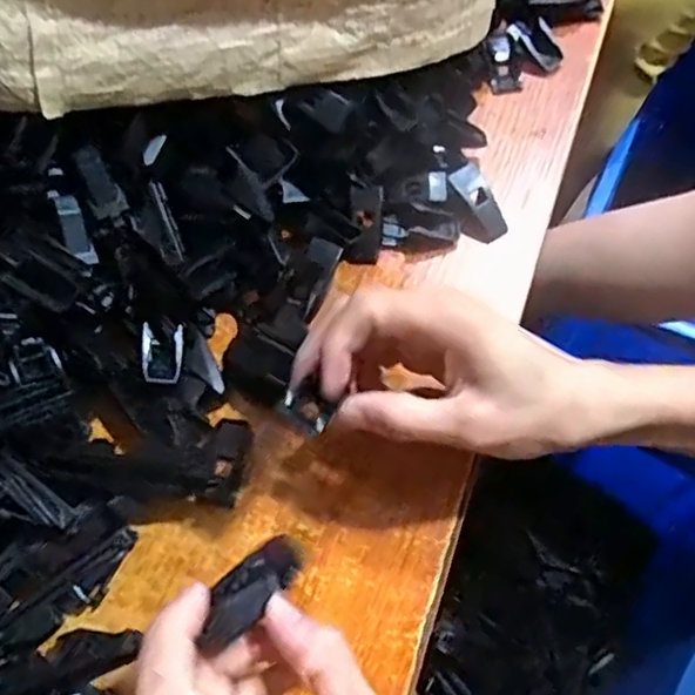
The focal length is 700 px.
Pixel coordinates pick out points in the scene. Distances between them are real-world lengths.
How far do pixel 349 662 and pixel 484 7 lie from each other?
0.341 meters

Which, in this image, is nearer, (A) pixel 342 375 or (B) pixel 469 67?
(A) pixel 342 375

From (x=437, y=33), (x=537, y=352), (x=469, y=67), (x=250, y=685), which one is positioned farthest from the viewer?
(x=469, y=67)

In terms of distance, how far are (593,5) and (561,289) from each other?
20.1 cm

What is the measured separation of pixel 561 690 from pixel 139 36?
27.79 inches

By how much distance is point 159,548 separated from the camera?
0.327 metres

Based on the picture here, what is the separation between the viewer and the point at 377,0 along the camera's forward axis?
1.104 feet

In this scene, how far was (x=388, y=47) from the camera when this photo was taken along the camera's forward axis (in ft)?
1.168

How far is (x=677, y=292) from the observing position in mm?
495

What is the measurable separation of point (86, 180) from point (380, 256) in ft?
0.504

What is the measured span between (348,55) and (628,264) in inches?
10.67

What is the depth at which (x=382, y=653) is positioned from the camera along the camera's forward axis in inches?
11.83

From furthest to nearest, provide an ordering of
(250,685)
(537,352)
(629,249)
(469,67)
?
1. (629,249)
2. (469,67)
3. (537,352)
4. (250,685)

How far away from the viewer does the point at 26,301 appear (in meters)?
0.316

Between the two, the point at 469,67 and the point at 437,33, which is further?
the point at 469,67

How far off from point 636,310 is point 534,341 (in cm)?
27.5

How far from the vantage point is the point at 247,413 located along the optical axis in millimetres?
350

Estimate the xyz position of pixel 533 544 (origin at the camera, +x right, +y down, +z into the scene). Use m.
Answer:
(0.209, 0.221, 0.789)

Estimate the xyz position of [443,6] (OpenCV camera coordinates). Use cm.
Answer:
(4.9, -17.5, 35.9)

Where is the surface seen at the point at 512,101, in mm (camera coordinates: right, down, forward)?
(99, -148, 423)

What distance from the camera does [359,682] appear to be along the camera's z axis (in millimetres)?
235

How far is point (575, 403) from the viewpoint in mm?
281

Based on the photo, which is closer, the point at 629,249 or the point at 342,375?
the point at 342,375
